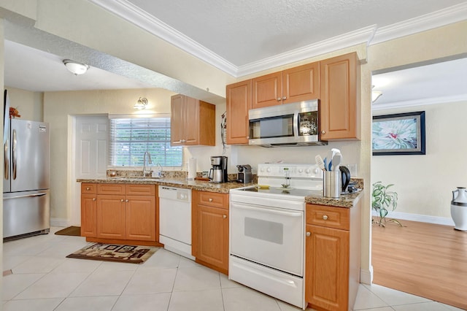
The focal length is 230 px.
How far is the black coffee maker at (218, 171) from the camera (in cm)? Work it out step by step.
Opposite edges: (218, 155), (218, 182)
True size ≈ 36.5 cm
Size in the image = 182 - 155 = 27 px
Distance from the camera = focal length · true size / size in the image = 230 · 36.5 / 27 = 310.9 cm
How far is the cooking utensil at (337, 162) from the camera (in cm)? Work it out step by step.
Opposite edges: (336, 152), (336, 169)
True size ≈ 13.7 cm
Size in the image = 169 - 152 = 17 px
Distance from the camera = focal length · true size / size in the image = 230 · 13.7 / 17 = 185.4 cm
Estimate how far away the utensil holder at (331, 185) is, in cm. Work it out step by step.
Opposite edges: (332, 170), (332, 198)
True size ≈ 22.2 cm
Size in the image = 198 - 170 = 28 px
Distance from the camera = focal length · true size / size in the image = 230 · 22.2 / 28 = 182.4 cm
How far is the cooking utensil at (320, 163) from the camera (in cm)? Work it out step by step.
Opposite edges: (318, 154), (323, 170)
True size ≈ 14.0 cm
Size in the image = √((323 - 318)² + (170 - 154)²) = 17 px
Distance from the camera = focal length · true size / size in the image = 230 · 14.0 / 17 = 189.4 cm
